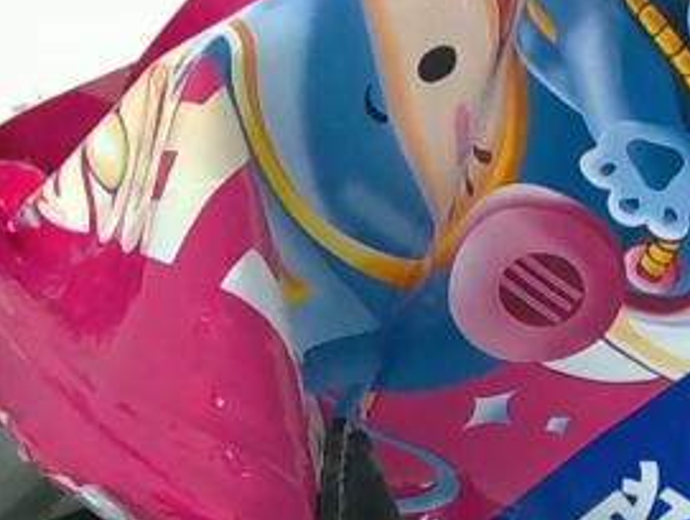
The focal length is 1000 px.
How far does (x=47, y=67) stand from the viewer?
1.574 ft

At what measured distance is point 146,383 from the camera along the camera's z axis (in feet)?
0.359

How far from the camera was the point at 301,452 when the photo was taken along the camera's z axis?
106 mm

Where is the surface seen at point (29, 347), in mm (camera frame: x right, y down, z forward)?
(-40, 11, 127)

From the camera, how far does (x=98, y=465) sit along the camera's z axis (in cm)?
10.7

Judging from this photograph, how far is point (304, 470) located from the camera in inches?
4.14

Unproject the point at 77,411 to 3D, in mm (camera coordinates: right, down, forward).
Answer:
(-30, 17, 113)

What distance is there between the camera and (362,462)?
0.129 m

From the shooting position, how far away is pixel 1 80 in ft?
1.606

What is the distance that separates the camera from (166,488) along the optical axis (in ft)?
0.325

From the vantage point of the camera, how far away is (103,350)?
0.119 m
